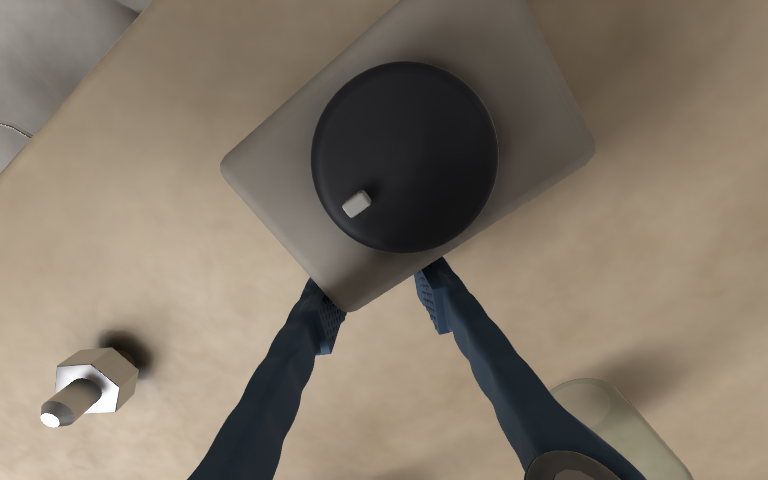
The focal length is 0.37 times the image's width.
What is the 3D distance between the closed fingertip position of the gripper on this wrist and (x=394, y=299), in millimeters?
53

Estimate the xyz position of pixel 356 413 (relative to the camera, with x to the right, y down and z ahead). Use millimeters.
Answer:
(-23, 148, 261)

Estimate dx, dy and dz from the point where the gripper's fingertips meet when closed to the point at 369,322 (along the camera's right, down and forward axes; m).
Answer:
(-0.008, 0.037, 0.056)

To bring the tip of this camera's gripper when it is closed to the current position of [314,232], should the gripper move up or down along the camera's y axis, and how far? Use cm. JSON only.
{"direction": "up", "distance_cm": 2.8}

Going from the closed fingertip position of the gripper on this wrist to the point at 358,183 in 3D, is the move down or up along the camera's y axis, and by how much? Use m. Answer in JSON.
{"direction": "up", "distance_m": 0.043}

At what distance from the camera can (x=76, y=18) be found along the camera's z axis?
0.907m

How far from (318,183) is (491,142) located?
5.5 cm

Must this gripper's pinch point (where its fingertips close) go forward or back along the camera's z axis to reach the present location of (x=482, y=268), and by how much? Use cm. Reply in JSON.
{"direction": "forward", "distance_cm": 3.8}

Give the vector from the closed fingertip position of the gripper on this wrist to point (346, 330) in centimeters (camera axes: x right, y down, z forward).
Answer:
(-2.6, 4.4, 5.9)

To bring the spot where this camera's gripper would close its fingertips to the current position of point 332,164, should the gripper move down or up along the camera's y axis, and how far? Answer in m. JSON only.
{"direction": "up", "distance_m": 0.049}

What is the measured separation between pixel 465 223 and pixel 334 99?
0.182ft

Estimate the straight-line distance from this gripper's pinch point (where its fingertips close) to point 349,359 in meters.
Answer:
0.100

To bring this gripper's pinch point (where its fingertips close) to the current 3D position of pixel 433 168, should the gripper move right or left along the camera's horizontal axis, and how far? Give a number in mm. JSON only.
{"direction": "right", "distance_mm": 18}

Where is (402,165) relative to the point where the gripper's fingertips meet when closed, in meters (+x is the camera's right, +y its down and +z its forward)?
(0.009, -0.048, -0.080)

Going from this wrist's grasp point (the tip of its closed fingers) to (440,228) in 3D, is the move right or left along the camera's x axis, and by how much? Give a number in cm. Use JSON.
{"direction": "right", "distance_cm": 2.2}

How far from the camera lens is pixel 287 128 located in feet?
0.381

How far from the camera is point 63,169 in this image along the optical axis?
20.1cm

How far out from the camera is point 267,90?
0.594ft

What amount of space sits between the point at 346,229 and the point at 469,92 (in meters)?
0.056

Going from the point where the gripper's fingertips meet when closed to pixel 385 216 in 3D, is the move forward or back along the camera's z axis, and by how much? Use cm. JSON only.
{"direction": "back", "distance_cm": 7.5}
